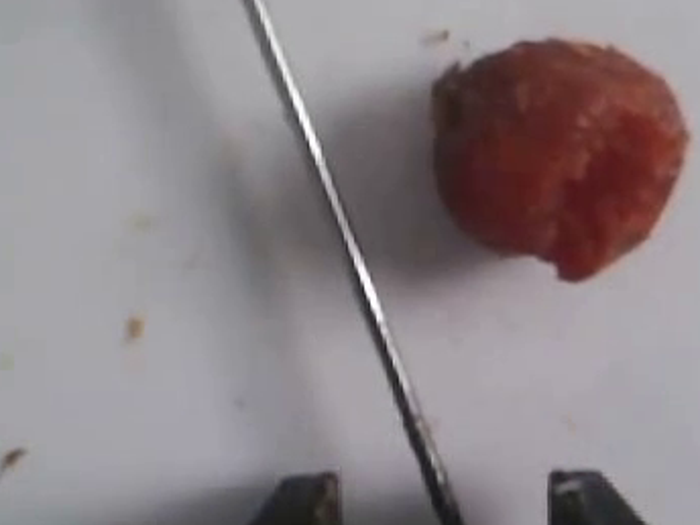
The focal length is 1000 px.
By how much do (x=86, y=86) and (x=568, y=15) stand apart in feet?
0.184

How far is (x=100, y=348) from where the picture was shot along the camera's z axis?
119mm

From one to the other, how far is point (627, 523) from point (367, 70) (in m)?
0.058

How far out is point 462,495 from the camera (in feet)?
0.410

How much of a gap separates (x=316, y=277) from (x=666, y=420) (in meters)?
0.048

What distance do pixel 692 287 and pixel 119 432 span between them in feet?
0.237

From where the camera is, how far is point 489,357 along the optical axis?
0.123 metres

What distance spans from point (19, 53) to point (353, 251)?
0.140 ft

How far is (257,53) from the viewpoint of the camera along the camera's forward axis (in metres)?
0.116

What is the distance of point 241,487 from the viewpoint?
12.3cm

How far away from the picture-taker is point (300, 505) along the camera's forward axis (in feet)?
0.345

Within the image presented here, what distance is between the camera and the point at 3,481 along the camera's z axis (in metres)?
0.121

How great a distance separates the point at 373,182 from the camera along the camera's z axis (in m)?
0.119

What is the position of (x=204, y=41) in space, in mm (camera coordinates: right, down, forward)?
(-16, -25, 116)

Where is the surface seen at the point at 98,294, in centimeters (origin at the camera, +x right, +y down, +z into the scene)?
(-2.9, 0.4, 11.8)

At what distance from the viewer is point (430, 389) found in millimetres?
123

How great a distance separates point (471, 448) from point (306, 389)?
0.022m

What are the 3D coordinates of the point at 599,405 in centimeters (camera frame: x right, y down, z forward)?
(3.2, 1.8, 12.4)
